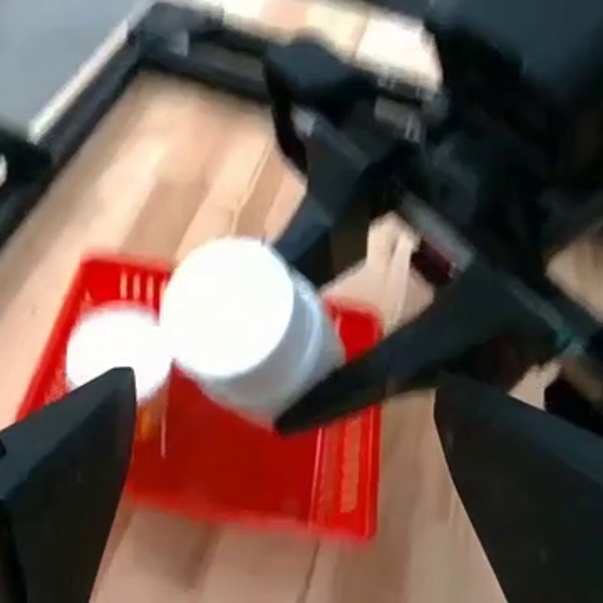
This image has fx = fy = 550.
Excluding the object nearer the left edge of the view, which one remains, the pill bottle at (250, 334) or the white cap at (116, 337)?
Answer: The pill bottle
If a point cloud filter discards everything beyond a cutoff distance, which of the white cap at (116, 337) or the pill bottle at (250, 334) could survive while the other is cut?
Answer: The pill bottle
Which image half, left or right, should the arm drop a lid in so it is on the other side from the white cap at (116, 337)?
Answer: Right
